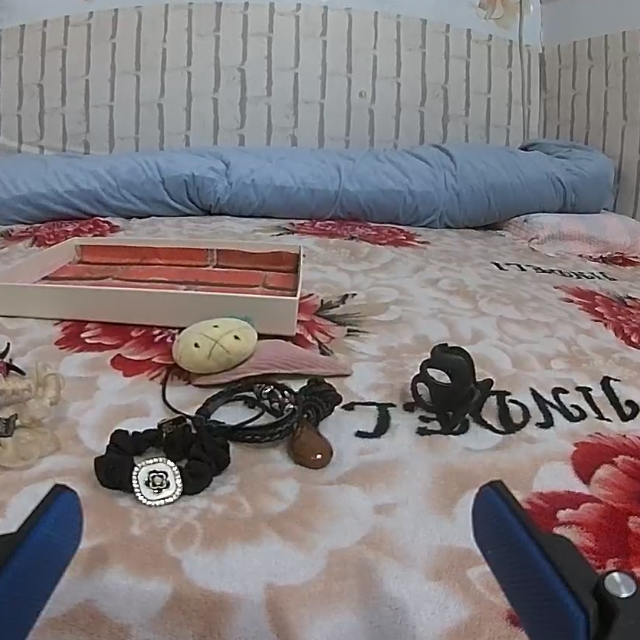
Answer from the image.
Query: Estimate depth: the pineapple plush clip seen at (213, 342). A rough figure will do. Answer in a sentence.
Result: The depth at the pineapple plush clip seen at (213, 342) is 13 in.
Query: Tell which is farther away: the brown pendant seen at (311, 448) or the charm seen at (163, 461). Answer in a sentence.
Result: Of the brown pendant seen at (311, 448) and the charm seen at (163, 461), the one sitting further away is the brown pendant.
